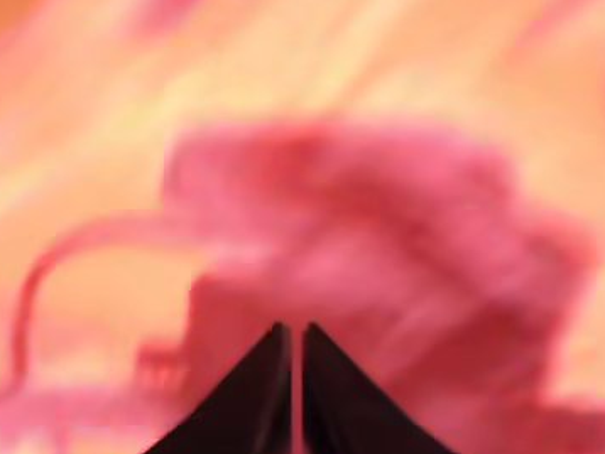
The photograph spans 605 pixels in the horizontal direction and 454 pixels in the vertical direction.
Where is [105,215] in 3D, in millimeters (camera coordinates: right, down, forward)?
(-60, -4, 232)

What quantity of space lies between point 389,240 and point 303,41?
0.217ft

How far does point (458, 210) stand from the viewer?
0.701 ft

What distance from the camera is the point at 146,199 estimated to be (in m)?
0.230

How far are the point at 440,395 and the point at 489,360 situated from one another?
0.016m

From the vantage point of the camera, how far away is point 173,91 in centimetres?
23.4

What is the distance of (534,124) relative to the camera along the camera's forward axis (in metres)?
0.214

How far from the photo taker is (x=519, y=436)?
0.665 feet

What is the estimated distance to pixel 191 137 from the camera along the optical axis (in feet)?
0.757

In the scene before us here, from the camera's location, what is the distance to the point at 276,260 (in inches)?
8.68

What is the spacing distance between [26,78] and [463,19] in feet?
0.454

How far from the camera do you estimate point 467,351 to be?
20.8 cm

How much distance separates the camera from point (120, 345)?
0.225 metres

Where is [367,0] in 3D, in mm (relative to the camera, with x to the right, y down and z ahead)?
(20, -68, 228)

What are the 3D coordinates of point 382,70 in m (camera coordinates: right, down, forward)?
(0.024, -0.046, 0.224)

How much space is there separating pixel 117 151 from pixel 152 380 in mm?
70

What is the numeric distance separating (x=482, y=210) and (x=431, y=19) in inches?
2.30

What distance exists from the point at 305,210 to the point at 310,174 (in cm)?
1.1
